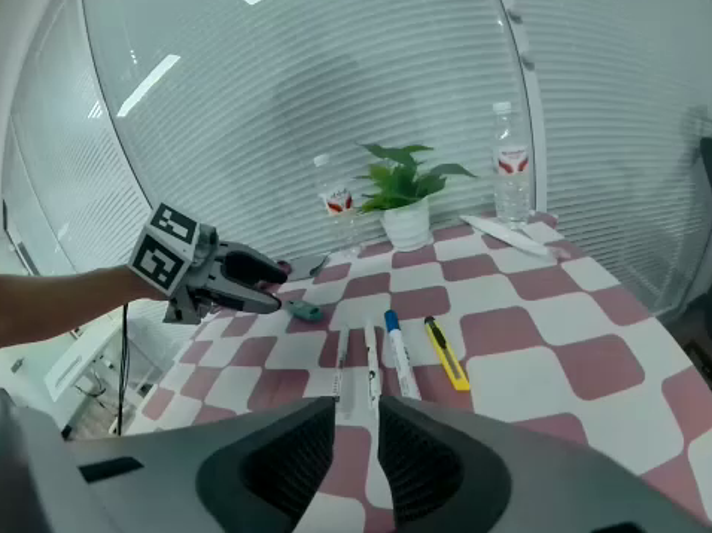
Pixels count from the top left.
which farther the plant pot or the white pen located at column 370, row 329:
plant pot
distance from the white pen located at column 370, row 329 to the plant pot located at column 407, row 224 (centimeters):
22
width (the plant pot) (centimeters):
8
